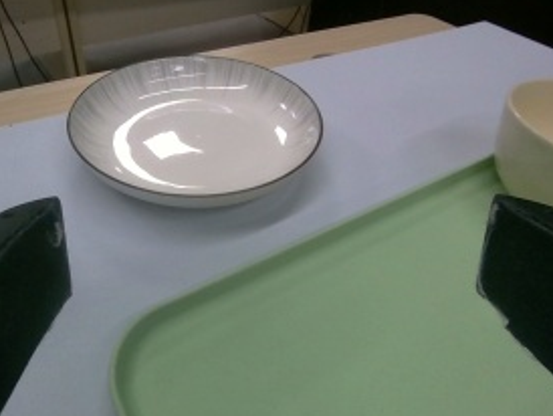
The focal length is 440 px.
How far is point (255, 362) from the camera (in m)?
0.205
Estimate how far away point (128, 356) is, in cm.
20.0
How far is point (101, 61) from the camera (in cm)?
175.5
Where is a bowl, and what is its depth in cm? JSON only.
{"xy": [196, 128], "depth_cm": 34.6}
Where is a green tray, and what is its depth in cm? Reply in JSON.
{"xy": [350, 334], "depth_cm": 22.0}
